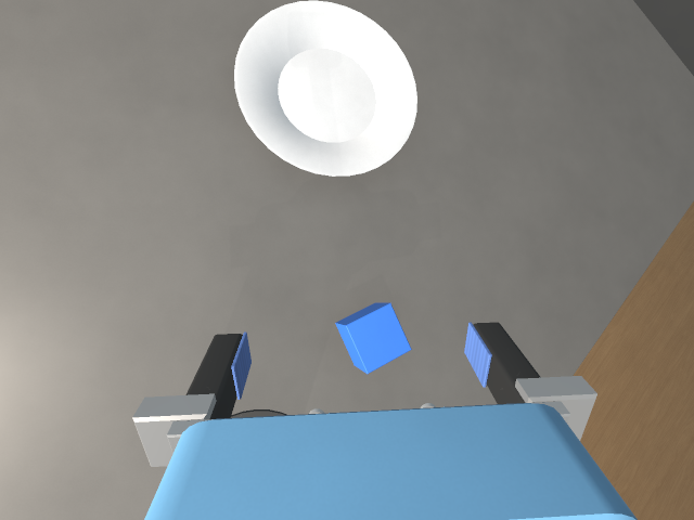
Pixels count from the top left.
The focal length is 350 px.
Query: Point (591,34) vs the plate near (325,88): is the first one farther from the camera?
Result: Yep.
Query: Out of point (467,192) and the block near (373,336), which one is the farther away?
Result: Point (467,192) lies farther out.
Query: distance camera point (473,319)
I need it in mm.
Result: 294 millimetres, roughly.
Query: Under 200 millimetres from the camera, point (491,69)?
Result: Nope.
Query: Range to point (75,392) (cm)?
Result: It's roughly 22.2 centimetres from the lens.
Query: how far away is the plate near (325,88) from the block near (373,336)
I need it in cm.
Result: Around 19.8 centimetres, point to point.
